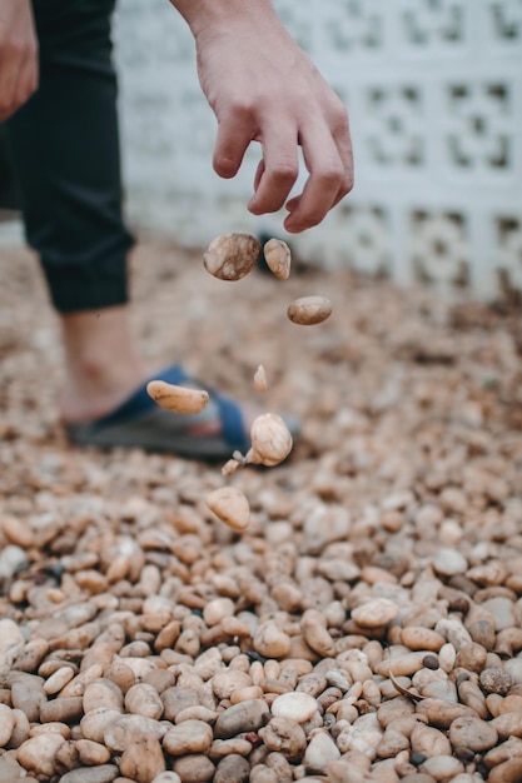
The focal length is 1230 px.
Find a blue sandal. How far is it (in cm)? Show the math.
Position in the image: (168, 424)
Opposite edges: (65, 427), (296, 424)
Apparent size = √((296 − 65)² + (427 − 424)²) = 231 px
Real size ≈ 24.9 cm
Depth = focal length × real size ÷ apparent size = 1230 × 24.9 ÷ 231 = 132.6 cm
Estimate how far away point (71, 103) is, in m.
1.24
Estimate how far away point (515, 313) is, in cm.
168.8
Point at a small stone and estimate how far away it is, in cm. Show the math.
Position in the image: (232, 255)
Opposite edges: (205, 267), (261, 245)
Apparent size = √((261 − 205)² + (267 − 245)²) = 60 px
Real size ≈ 4.5 cm
Depth = focal length × real size ÷ apparent size = 1230 × 4.5 ÷ 60 = 92.2 cm
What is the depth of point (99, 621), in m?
1.01
